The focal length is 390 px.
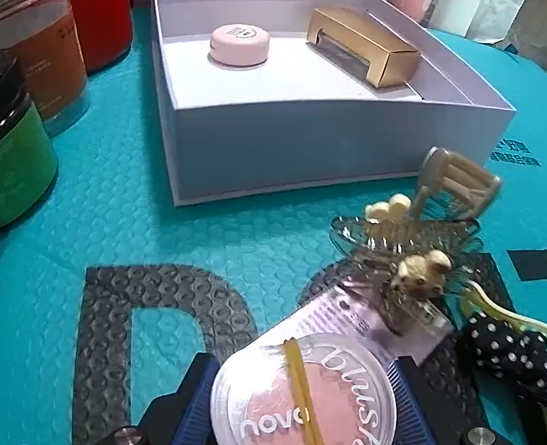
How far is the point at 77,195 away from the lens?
0.636 ft

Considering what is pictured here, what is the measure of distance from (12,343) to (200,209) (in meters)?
0.116

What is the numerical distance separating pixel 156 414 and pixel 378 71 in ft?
0.959

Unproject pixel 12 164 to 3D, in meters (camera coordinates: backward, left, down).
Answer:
(-0.158, 0.131, -0.033)

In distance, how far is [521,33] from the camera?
167.6 centimetres

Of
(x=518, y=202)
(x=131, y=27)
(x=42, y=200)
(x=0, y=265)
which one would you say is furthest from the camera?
(x=131, y=27)

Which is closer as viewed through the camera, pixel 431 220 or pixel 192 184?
pixel 431 220

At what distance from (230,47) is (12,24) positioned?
0.169 metres

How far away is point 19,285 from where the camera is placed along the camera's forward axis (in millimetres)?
155

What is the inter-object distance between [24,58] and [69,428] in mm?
198

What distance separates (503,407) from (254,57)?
0.294 meters

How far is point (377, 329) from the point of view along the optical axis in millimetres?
147

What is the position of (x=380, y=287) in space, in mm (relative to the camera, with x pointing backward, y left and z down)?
(-154, -45, 27)

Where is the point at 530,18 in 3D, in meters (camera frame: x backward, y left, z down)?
(-1.656, -1.467, -1.265)

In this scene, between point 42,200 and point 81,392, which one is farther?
point 42,200

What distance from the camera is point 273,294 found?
0.170 m

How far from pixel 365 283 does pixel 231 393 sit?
83mm

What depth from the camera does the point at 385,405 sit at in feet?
0.333

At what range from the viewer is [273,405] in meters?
0.098

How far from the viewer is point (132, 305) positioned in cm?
15.7

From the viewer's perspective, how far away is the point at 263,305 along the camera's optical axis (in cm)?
16.6

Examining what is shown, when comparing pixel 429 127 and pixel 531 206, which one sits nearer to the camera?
pixel 429 127

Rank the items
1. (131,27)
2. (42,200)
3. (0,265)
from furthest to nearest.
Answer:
(131,27), (42,200), (0,265)
